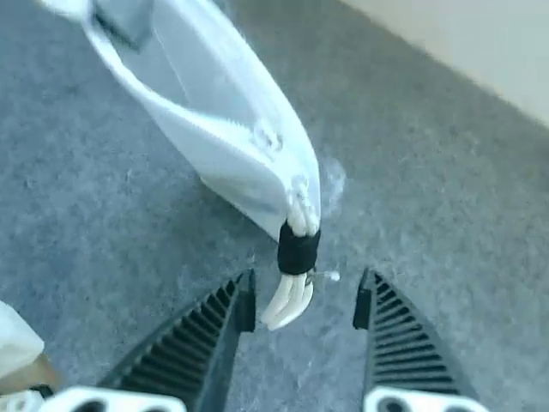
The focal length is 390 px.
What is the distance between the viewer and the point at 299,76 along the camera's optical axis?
1.409 ft

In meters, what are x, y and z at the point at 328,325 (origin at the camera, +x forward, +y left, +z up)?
(0.286, -0.032, -0.088)

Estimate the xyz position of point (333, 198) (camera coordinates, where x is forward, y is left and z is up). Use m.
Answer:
(0.346, -0.043, 0.007)

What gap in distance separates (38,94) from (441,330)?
1.378ft

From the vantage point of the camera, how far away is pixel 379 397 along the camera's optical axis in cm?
7.7

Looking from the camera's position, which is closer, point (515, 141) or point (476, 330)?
point (476, 330)

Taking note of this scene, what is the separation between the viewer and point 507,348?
11.44 inches

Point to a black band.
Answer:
(298, 250)

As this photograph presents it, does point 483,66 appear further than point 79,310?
Yes

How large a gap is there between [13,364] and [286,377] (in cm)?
17.7

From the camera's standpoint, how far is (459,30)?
451 millimetres

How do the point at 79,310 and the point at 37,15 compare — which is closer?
the point at 79,310

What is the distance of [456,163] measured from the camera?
0.385 m

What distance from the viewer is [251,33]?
462 mm

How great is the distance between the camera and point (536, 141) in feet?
1.361

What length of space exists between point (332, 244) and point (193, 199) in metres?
0.124

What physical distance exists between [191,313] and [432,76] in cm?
44.1

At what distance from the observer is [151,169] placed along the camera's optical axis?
0.344 metres
